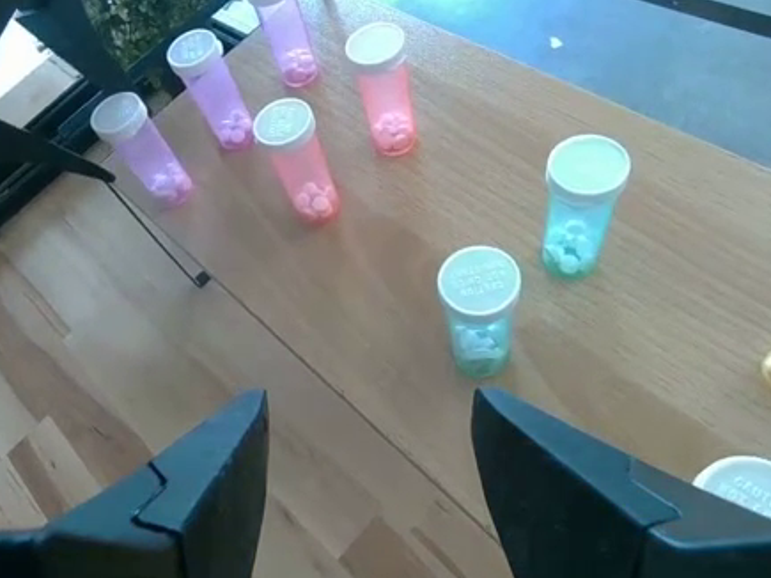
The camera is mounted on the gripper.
What's the real length of the pink medicine bottle seen at column 197, row 62, longest dimension in centimeters? Roughly is fine. Don't use digits.
Answer:
six centimetres
is the pink medicine bottle seen at column 197, row 62 over 1.1 centimetres wide
Answer yes or no.
Answer:
yes
Let me know the depth of the pink medicine bottle seen at column 197, row 62. Use centimeters. Roughly is fine. Don't use digits.
Answer:
twenty-nine centimetres
